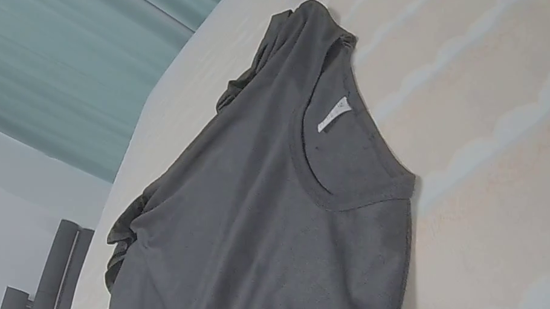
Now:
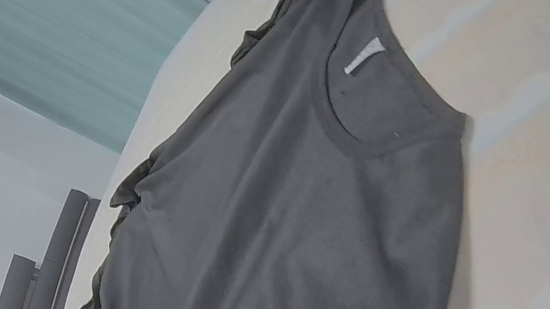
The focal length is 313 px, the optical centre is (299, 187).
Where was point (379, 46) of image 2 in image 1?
[346, 106]
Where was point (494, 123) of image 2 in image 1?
[437, 184]
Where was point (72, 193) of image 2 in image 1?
[63, 223]
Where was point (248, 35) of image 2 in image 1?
[232, 84]
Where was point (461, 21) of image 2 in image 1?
[414, 85]
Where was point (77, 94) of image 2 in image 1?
[66, 124]
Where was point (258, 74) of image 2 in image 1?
[243, 121]
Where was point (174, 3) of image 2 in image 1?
[158, 34]
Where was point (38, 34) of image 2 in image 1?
[26, 66]
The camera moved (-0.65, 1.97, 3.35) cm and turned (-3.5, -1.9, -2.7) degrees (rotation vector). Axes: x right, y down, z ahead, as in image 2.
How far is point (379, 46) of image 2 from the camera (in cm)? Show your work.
Match in image 1: (346, 106)
Lens distortion: too large to triangulate
Depth by eye ≈ 19.6 cm
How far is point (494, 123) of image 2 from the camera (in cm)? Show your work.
Match in image 1: (437, 184)
Lens distortion: too large to triangulate
Depth by eye ≈ 11.8 cm
